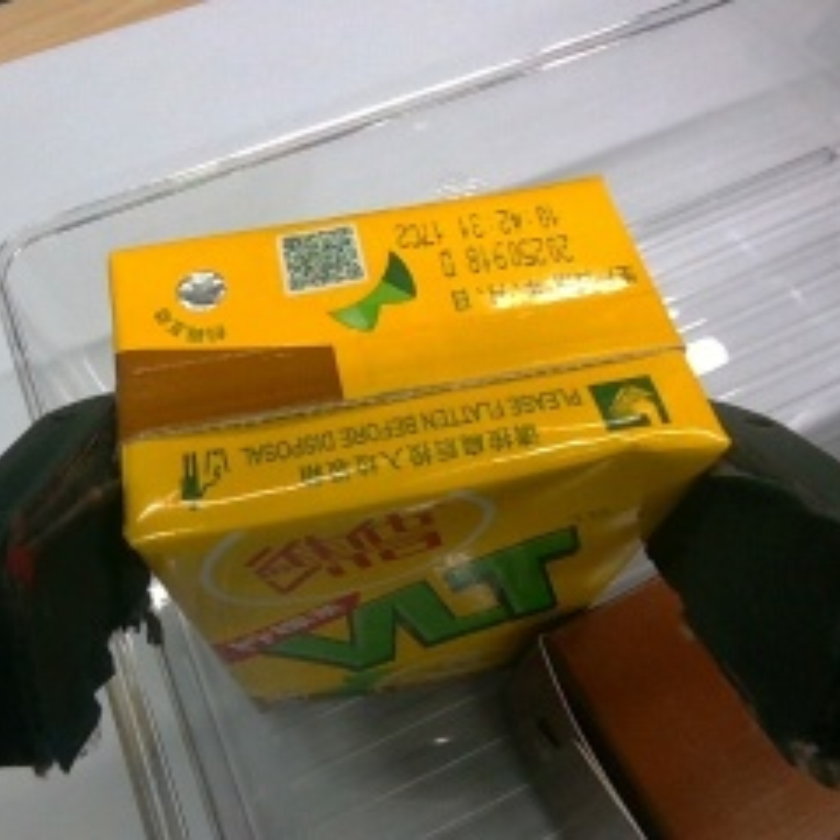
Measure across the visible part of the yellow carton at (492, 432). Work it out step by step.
True span ≈ 5.1 cm
Edges: (127, 488), (705, 400)
Apparent span = √((705 − 127)² + (488 − 400)²) = 585 px
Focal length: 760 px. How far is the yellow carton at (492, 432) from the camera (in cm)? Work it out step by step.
Depth = focal length × true span ÷ apparent span = 760 × 5.1 ÷ 585 = 6.6 cm
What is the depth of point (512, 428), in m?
0.066
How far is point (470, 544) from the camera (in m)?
0.077
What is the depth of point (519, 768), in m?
0.164
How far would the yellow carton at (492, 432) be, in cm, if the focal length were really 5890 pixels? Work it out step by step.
Depth = focal length × true span ÷ apparent span = 5890 × 5.1 ÷ 585 = 51.3 cm
